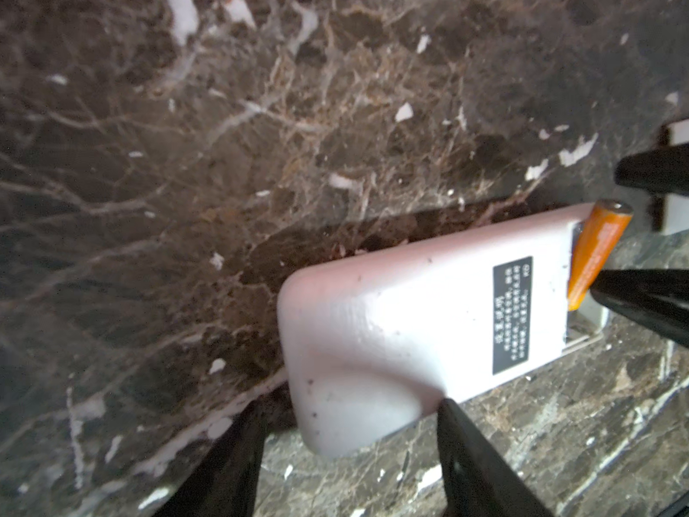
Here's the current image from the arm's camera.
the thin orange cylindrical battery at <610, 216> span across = 0.01 m
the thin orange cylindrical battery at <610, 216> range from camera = 0.10 m
